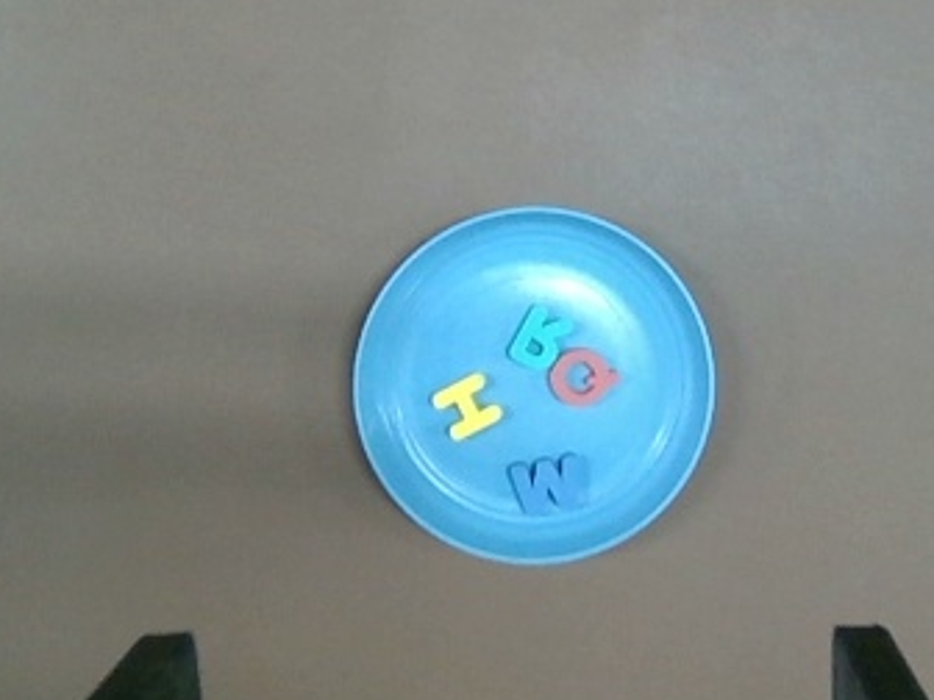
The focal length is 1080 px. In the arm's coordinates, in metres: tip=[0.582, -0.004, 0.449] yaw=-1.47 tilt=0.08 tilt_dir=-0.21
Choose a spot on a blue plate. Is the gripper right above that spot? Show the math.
Blue plate: at (532, 356)
Where the gripper would land: (544, 329)
Offset right in the picture ≈ -0.006 m
Offset up in the picture ≈ -0.014 m
Picture right, in the arm's axes = (cos(yaw), sin(yaw)) = (cos(-1.47), sin(-1.47)) = (0.101, -0.995)
Picture up, in the arm's axes = (-sin(yaw), cos(yaw)) = (0.995, 0.101)
Move = offset right × picture right + offset up × picture up = -0.006 × (0.101, -0.995) + (-0.014) × (0.995, 0.101) = (-0.015, 0.005) m
Target = tip + move = (0.582, -0.004) + (-0.015, 0.005) = (0.567, 0.001) m
Distance to move = √((-0.015)² + 0.005²) = 0.016 m
Lined up (within 0.02 m)? 0.016 < 0.02, so yes
